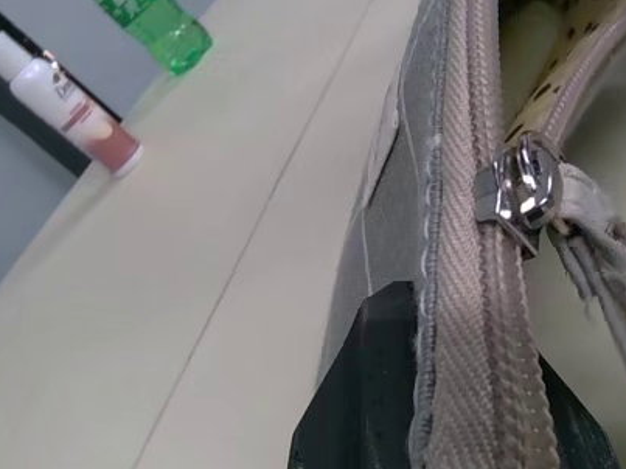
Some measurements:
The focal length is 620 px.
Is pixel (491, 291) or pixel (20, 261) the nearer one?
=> Pixel (491, 291)
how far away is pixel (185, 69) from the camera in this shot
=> 66.2 cm
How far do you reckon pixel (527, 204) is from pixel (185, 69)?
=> 63.8 cm
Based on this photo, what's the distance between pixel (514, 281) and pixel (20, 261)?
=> 70.0 cm
